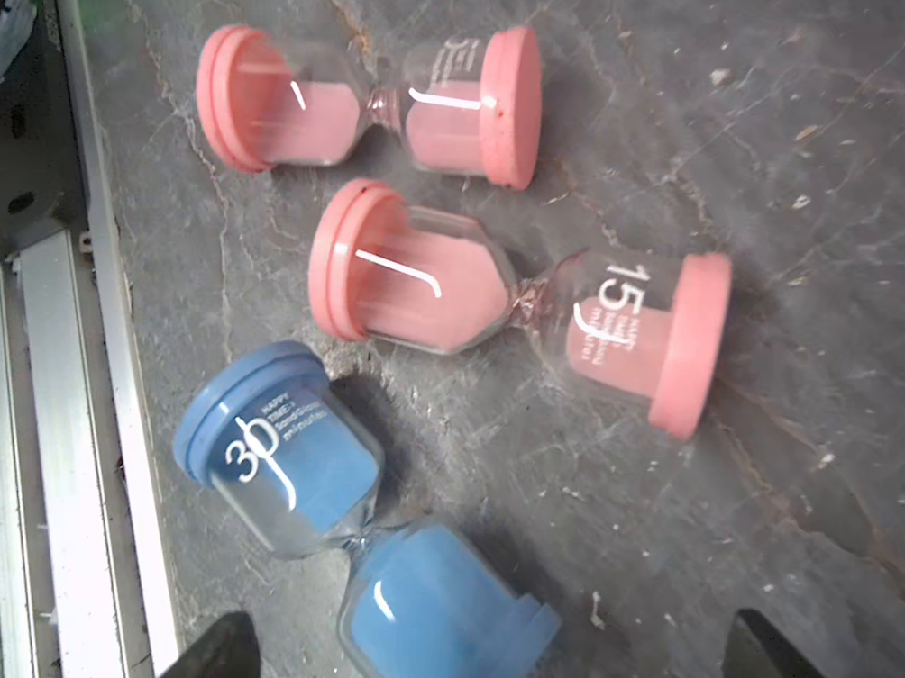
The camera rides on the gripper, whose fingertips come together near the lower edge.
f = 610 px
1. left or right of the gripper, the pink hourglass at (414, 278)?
My answer: left.
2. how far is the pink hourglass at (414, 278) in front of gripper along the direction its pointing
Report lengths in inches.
Around 3.3 inches to go.
